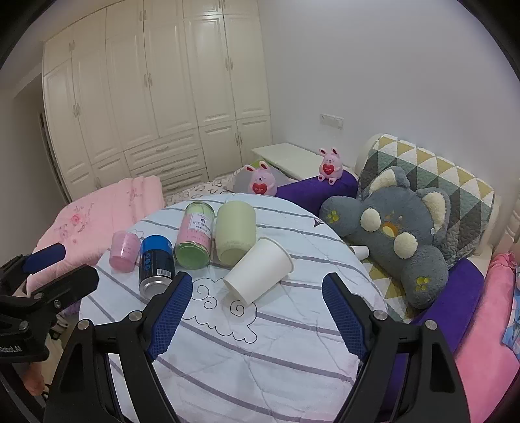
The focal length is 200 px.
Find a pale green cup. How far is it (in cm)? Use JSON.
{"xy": [235, 234], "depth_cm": 32.5}
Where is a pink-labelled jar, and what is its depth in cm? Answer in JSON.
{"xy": [194, 239], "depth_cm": 31.9}
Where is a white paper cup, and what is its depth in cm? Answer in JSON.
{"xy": [258, 273], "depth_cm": 26.4}
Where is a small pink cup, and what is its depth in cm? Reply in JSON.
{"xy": [123, 251], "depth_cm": 32.8}
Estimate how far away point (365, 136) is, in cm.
101.2
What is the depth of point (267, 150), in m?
1.708
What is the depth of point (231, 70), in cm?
153.5
